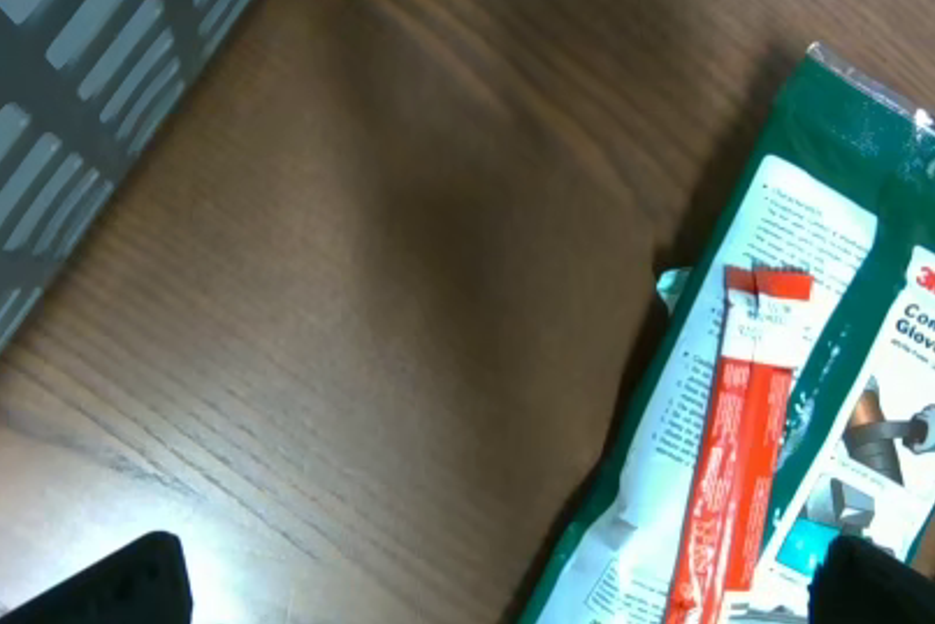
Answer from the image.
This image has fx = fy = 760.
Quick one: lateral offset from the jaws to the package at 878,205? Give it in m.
Right: 0.141 m

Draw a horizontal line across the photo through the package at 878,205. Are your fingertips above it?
No

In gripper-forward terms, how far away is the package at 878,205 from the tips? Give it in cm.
Roughly 19.5 cm

